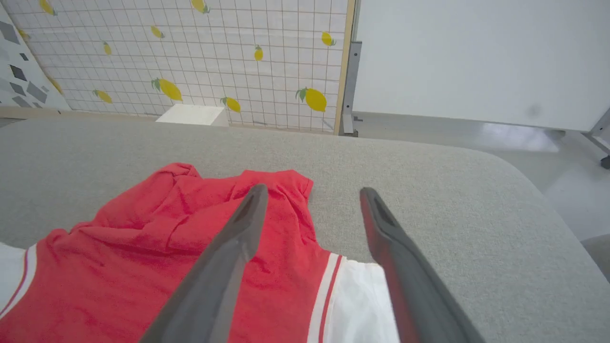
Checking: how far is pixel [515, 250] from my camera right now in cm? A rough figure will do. 27 cm
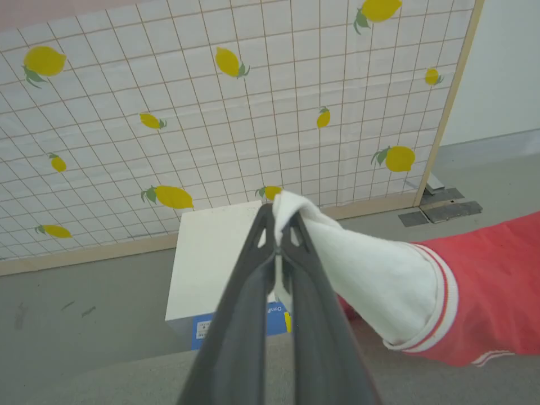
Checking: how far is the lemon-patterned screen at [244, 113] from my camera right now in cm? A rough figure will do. 57 cm
